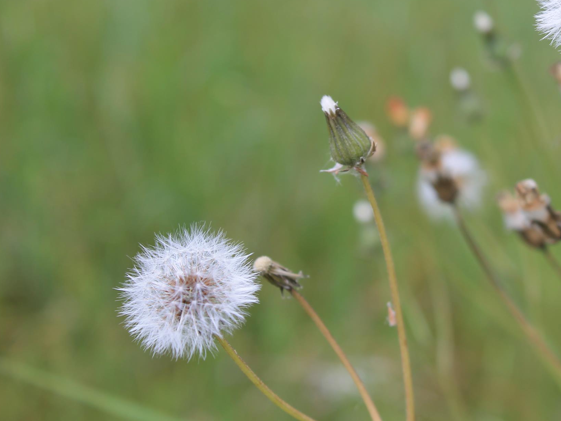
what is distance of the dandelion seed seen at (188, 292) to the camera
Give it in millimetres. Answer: 236mm
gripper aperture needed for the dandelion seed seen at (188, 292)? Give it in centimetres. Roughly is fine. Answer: 3cm
